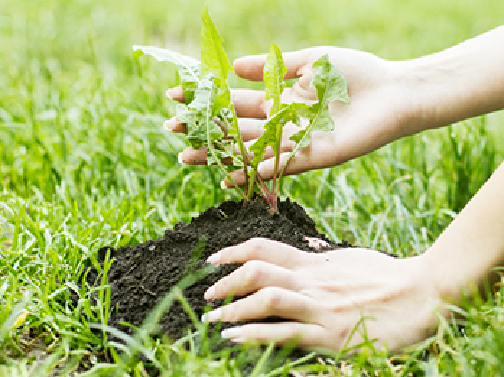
Question: Is the surface at 364,259 more in the foreground than the surface at 462,57? Yes or no?
Answer: yes

Question: Tell me how far into the scene the seedling sits, measured from the camera. (Unit: cm) A rough figure will do. Answer in a sentence.
Answer: The range from the camera to the seedling is 56 cm.

Question: How far are the seedling at 223,114 and the surface at 364,259 from each other in cm? A rough figure will do. Answer in a sentence.
Answer: A straight line from the seedling at 223,114 to the surface at 364,259 would be 14 cm long.

Question: Using depth, how far is the surface at 468,224 from the surface at 259,213 in cm? A rough figure will do. Answer in a sentence.
Answer: Between the surface at 468,224 and the surface at 259,213, the distance is 15 cm.

Question: Distance from camera: which is greater, the surface at 259,213 or the surface at 468,224? Answer in a sentence.
Answer: When the surface at 259,213 and the surface at 468,224 are compared by camera distance, the farther is the surface at 259,213.

